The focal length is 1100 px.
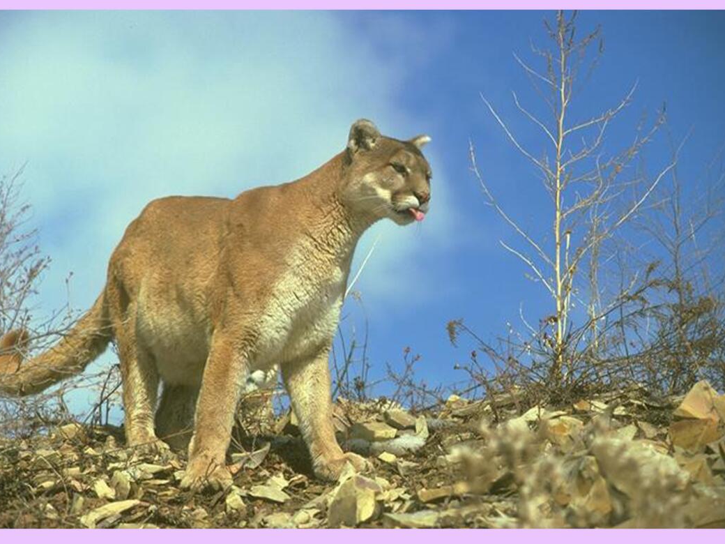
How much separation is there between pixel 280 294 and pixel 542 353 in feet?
8.32

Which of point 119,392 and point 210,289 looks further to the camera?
point 119,392

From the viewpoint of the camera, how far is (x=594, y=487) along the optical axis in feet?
19.3

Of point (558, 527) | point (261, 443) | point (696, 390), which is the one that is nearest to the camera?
point (558, 527)

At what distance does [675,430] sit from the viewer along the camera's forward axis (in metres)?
7.48

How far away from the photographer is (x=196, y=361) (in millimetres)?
8957

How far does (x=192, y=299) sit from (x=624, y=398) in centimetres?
362

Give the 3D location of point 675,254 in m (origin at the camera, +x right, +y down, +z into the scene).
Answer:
(2.65, -0.15, 9.37)

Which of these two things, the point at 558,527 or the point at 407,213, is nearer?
the point at 558,527

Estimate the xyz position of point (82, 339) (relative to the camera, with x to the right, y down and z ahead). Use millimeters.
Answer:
(-2499, 601, 9796)

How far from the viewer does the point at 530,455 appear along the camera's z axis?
435 centimetres

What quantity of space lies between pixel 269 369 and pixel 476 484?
505cm

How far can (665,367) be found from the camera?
9148 mm

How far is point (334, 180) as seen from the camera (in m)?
8.35

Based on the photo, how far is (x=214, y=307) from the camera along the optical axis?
819 cm

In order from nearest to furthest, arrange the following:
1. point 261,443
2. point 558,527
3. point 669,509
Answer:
point 669,509, point 558,527, point 261,443

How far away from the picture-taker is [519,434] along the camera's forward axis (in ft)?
16.3

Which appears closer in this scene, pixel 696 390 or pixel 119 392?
pixel 696 390

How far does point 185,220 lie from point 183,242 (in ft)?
0.97

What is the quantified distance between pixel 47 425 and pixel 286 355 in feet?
8.13

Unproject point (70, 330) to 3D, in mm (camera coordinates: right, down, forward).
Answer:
(-2483, 495, 9335)

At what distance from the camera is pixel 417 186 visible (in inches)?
320

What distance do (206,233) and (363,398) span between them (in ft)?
8.20
